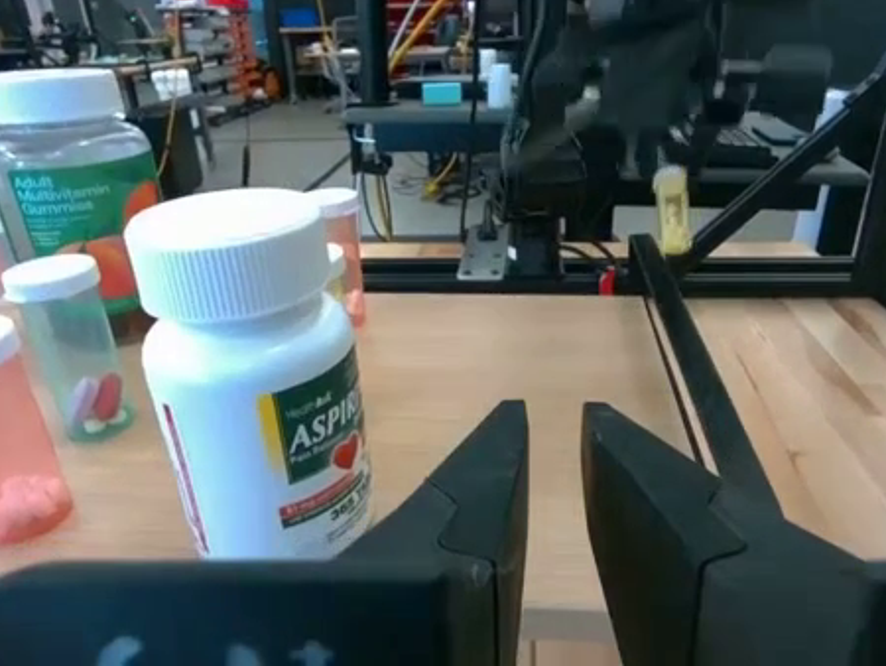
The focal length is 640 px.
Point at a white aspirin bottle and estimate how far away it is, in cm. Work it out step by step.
Pixel: (247, 381)
Opposite edges: (148, 391), (356, 362)
Span in pixels = sqrt((356 - 148)^2 + (391 - 362)^2) = 210 px
Real span: about 4.8 cm
Distance from the camera = focal length * real span / span in pixels = 640 * 4.8 / 210 = 14.6 cm
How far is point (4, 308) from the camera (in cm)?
32.0
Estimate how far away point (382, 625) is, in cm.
3.6
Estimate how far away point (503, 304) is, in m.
0.320
